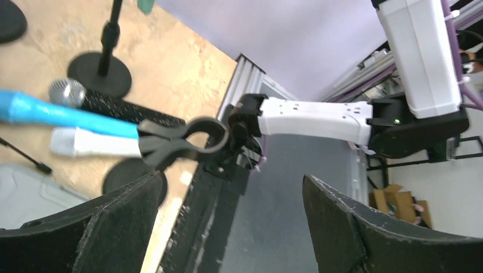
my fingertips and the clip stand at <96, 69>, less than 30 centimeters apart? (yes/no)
no
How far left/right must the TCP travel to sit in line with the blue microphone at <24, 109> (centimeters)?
About 31.3 centimeters to the left.
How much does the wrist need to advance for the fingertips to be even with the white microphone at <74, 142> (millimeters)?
166 millimeters from the fingertips.
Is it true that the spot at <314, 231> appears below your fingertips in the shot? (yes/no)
Yes.
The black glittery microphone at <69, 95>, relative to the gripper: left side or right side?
The answer is left.
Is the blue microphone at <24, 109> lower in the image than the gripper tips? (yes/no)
No.
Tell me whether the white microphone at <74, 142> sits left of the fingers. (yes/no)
yes
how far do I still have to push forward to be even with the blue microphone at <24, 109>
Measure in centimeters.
About 18.7 centimeters along the axis.
